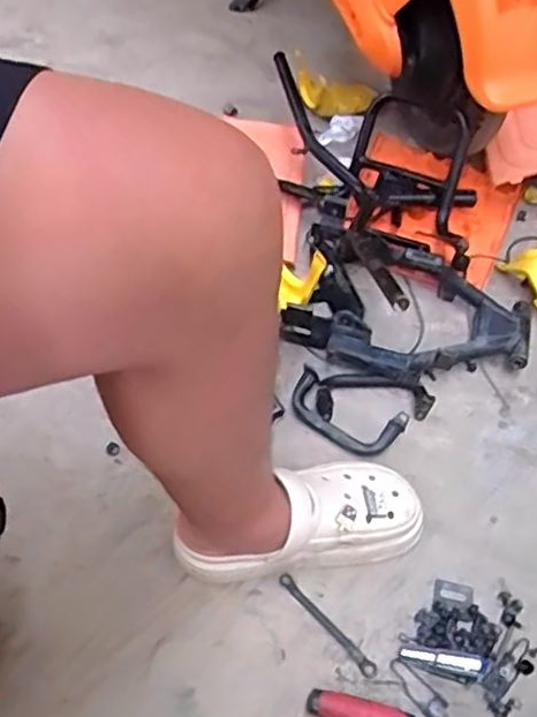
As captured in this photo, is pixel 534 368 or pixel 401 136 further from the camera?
pixel 401 136

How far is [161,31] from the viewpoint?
142.7 centimetres

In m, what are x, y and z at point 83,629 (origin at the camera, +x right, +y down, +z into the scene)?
(-0.190, 0.278, 0.716)

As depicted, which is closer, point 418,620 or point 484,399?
point 418,620

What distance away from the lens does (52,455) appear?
839 millimetres

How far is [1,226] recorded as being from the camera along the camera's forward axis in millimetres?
349

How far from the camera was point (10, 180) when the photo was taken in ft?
1.126

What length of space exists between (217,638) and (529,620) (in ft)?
1.110

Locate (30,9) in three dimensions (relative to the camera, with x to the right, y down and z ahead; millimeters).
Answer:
(-484, -710, 1487)

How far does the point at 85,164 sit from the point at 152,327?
0.291 ft

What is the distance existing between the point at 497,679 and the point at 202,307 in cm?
55.5

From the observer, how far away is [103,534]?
782 mm

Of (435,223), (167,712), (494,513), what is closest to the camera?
(167,712)

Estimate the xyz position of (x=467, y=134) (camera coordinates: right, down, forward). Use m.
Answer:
(0.316, -0.356, 1.124)

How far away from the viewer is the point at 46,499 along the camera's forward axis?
0.797 meters

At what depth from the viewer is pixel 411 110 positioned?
3.845 feet

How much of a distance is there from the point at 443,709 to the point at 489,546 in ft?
0.639

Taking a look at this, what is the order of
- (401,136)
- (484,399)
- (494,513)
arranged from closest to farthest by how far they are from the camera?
(494,513)
(484,399)
(401,136)

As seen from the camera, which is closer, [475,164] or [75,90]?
[75,90]

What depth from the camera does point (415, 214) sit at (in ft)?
3.652

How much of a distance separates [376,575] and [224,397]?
431 millimetres

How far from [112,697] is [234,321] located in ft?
1.569

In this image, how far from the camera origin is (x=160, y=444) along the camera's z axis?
0.483 meters
